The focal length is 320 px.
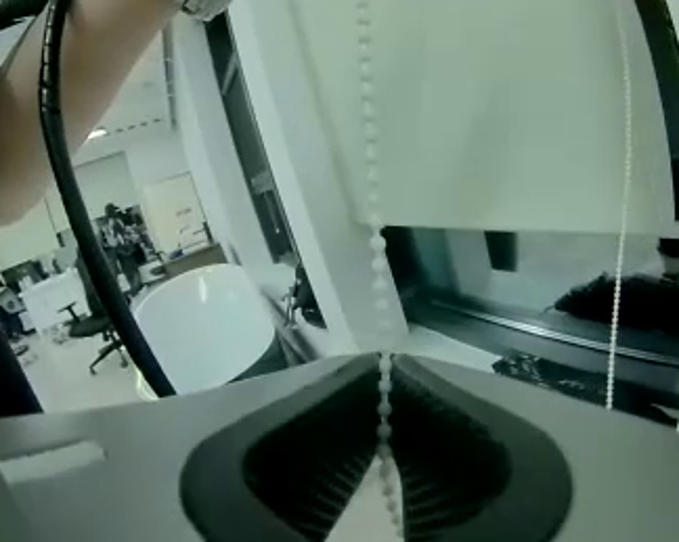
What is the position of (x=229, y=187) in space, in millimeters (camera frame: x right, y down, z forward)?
(-807, -580, 2209)

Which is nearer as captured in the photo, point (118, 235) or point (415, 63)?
point (415, 63)

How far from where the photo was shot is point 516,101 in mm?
324

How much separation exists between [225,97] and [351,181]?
1.790 metres

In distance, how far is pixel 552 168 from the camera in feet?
1.086

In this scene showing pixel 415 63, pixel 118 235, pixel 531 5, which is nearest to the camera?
pixel 531 5

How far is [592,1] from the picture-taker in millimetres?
182

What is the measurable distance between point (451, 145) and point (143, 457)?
50.9 centimetres

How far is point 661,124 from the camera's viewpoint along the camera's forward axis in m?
0.193

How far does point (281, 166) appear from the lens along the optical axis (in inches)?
32.28

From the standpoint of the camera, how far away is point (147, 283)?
4911mm

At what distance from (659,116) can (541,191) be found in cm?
18.0

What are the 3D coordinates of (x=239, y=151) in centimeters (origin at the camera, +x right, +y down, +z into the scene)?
(-74.8, -84.2, 218.0)

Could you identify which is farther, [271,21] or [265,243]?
[265,243]

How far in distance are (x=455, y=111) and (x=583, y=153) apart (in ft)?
0.666

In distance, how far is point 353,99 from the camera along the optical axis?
655mm

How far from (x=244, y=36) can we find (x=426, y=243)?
2.936ft

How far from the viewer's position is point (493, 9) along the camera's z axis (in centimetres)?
27.8

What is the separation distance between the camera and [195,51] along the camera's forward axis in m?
1.915

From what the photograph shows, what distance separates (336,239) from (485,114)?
0.534 meters

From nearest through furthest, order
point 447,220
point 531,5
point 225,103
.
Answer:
1. point 531,5
2. point 447,220
3. point 225,103

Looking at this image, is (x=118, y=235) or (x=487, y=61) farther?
(x=118, y=235)

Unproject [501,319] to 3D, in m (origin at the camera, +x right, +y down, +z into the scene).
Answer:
(0.441, 0.148, 0.810)
